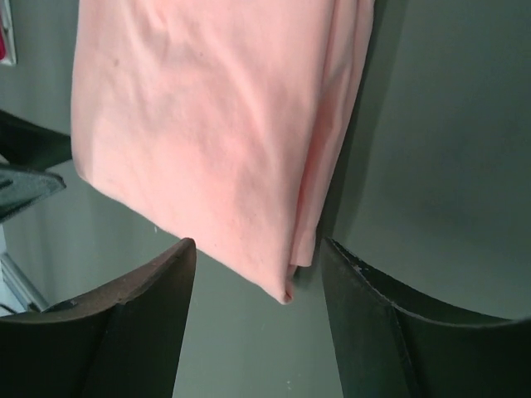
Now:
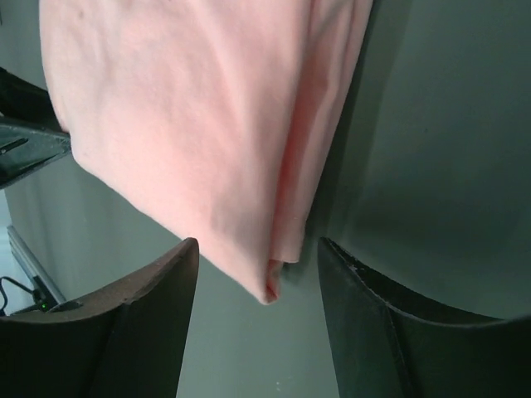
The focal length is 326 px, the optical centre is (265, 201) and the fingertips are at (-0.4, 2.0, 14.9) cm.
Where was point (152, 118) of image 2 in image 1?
[185, 149]
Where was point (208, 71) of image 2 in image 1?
[239, 112]
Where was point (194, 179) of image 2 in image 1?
[224, 199]
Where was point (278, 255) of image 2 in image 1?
[295, 260]
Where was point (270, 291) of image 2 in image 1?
[286, 293]
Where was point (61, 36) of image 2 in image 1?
[95, 79]
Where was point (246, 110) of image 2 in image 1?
[273, 143]
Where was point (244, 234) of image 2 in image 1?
[268, 242]
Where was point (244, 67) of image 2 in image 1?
[271, 110]
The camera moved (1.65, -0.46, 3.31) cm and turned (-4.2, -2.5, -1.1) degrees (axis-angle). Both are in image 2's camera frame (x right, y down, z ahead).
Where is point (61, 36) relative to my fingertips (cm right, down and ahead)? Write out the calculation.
Match in image 1: (95, 79)
Lens distortion: small
With the camera's turn undone = (95, 79) rotated by (4.2, 2.5, 1.1) degrees = (110, 51)
Disparity in x = 110 - 61 = 49 px
Pixels from centre = 110 - 265 = -155 px
Depth = (focal length * move right - pixels from centre * move ahead) / disparity = (326 * 1.65 - (-155) * 3.31) / 49 = (537.9 - (-513.05)) / 49 = 1050.95 / 49 = 21.4 cm
Right of the camera: about -13.6 cm
Down from the camera: about -11.1 cm
From the fingertips = (right, down, depth) - fingertips = (-13.6, -11.1, 21.4) - (-0.4, 2.0, 14.9) = (-13.2, -13.1, 6.5) cm
Between the fingers? no
